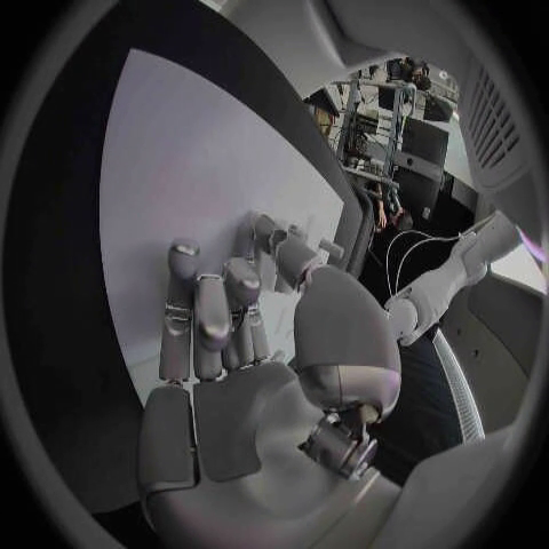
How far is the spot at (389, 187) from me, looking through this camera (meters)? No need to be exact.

Measured from the camera, the spot at (389, 187) is 0.75 m away.

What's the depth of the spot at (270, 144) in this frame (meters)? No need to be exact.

In this image, the depth of the spot at (270, 144) is roughly 0.12 m.

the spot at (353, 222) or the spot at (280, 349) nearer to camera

Comparing the spot at (353, 222) with the spot at (280, 349), the nearer to the camera is the spot at (280, 349).

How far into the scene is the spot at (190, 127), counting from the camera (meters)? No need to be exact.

Seen from the camera, the spot at (190, 127) lies at a depth of 0.07 m.

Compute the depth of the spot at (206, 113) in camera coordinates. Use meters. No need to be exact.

The camera is separated from the spot at (206, 113) by 0.08 m.

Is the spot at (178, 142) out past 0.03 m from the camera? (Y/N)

Y

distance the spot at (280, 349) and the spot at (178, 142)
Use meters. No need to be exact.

Taking depth into account, the spot at (280, 349) and the spot at (178, 142) are 0.33 m apart.

